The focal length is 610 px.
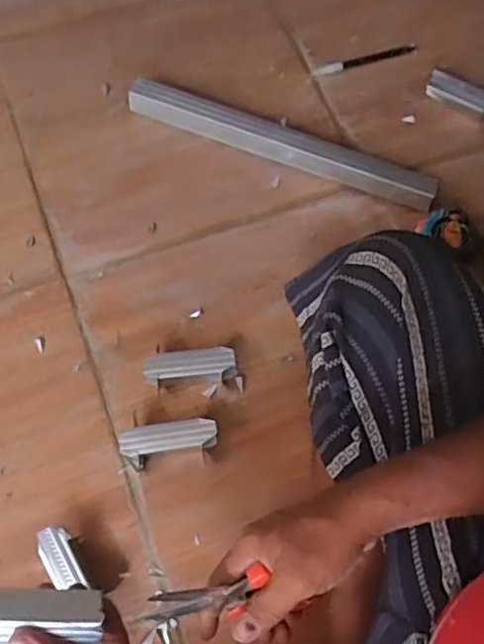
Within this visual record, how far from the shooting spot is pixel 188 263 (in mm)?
739

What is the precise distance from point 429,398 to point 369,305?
0.10m

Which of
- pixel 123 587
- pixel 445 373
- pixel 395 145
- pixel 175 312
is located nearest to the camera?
pixel 445 373

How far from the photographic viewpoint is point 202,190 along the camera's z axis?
2.605 ft

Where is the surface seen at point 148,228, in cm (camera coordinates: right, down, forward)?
(-11.4, -11.1, 76.8)

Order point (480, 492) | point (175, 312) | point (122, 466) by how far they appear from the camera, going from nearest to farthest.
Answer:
point (480, 492) → point (122, 466) → point (175, 312)

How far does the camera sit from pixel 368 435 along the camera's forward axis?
526 mm

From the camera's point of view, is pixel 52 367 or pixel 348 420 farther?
pixel 52 367

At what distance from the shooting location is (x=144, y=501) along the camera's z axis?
616mm

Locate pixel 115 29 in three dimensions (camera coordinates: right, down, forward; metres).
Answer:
(-0.171, -0.391, 0.883)

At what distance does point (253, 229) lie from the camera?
0.75 m

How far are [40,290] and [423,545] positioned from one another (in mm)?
512

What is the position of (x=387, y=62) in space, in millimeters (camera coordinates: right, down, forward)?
(201, -350, 881)

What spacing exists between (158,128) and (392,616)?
2.156 feet

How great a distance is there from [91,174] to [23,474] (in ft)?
1.28

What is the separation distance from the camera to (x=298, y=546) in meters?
0.41

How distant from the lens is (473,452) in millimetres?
425

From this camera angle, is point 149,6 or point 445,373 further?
point 149,6

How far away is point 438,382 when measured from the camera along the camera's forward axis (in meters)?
0.50

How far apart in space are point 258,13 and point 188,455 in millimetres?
636

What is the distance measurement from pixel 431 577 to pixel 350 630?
10.9 cm

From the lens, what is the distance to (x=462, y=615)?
36.6 centimetres

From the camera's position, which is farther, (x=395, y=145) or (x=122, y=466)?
(x=395, y=145)
